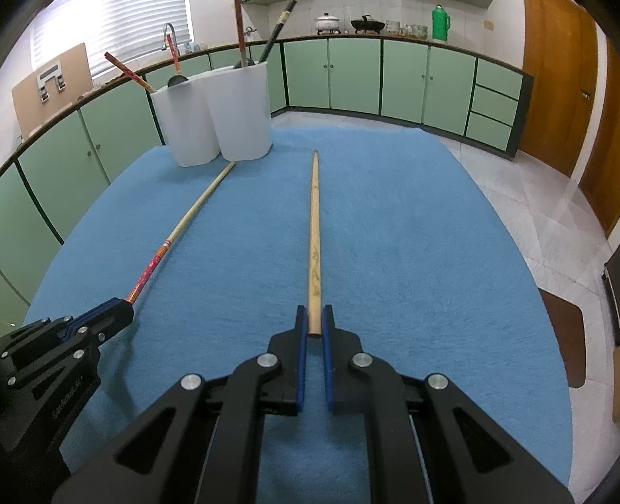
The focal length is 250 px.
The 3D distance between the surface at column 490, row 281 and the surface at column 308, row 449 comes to 165 millimeters.
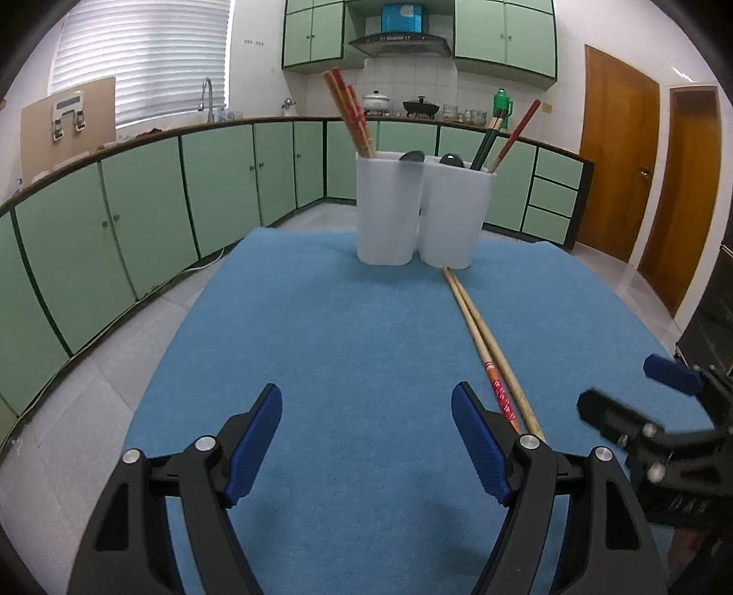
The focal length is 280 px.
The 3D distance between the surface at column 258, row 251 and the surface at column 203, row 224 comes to 1212 millimeters.
